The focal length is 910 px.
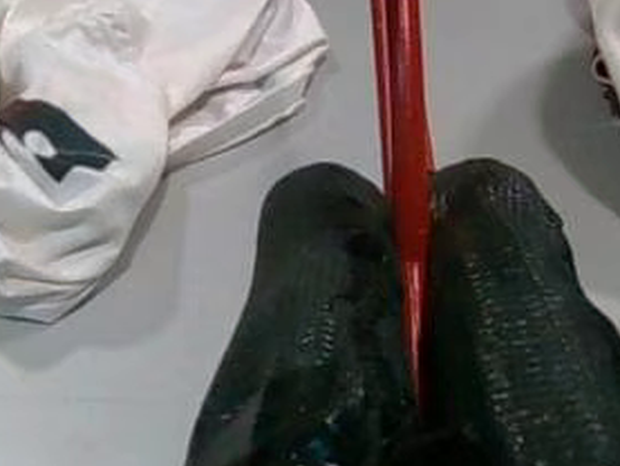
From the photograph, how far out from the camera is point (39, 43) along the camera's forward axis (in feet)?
1.25

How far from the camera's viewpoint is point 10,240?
303 mm

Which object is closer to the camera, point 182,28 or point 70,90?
point 70,90

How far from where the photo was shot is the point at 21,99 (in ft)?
1.13

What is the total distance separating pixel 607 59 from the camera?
1.127 ft

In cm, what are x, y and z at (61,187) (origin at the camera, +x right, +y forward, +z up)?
(-8.3, 30.9, 1.6)

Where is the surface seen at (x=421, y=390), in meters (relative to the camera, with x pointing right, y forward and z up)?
(0.009, 0.072, -0.012)

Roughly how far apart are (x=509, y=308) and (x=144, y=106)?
0.33 metres

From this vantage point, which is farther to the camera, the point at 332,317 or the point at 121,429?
the point at 121,429

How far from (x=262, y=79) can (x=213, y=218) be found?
4.31 inches

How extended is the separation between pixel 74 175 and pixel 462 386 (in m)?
0.27

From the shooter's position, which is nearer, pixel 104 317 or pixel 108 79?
pixel 104 317

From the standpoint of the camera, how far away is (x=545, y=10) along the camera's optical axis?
1.826 feet

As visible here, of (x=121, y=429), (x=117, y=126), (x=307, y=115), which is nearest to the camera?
(x=121, y=429)

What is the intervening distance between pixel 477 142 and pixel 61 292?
0.672ft

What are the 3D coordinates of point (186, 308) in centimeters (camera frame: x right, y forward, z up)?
(-4.2, 32.2, -2.5)

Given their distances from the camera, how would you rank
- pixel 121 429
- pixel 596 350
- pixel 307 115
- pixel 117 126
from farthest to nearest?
pixel 307 115, pixel 117 126, pixel 121 429, pixel 596 350

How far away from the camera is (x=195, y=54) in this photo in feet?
1.43

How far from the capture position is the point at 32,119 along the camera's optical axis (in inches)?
13.27

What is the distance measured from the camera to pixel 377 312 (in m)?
0.07

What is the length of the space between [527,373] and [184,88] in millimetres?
370

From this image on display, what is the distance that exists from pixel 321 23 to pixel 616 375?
0.49 m

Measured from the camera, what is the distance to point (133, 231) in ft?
1.17
